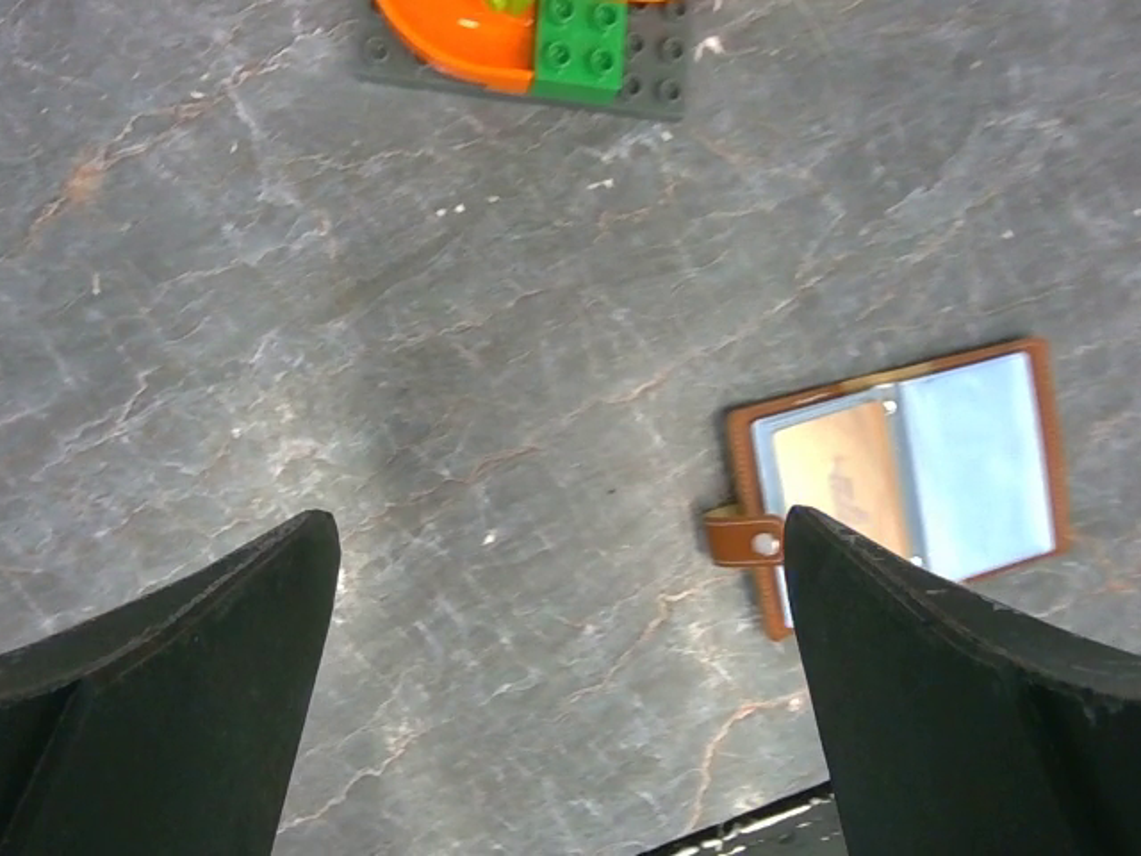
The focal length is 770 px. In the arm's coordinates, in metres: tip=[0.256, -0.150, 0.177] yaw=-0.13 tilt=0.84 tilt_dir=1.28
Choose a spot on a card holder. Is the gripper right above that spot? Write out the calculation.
Card holder: at (915, 450)
Going straight down, the gripper lands at: (490, 453)
Offset right in the image ≈ 0.187 m
Offset up in the image ≈ -0.002 m
Image right, in the arm's axes = (cos(yaw), sin(yaw)) = (cos(-0.13), sin(-0.13)) = (0.992, -0.130)
Image up, in the arm's axes = (-sin(yaw), cos(yaw)) = (0.130, 0.992)
Move = offset right × image right + offset up × image up = 0.187 × (0.992, -0.130) + (-0.002) × (0.130, 0.992) = (0.185, -0.026) m
Target = tip + move = (0.256, -0.150) + (0.185, -0.026) = (0.441, -0.176) m
Distance to move = √(0.185² + (-0.026)²) = 0.187 m
Lined up (within 0.02 m)? 0.187 ≥ 0.02, so no
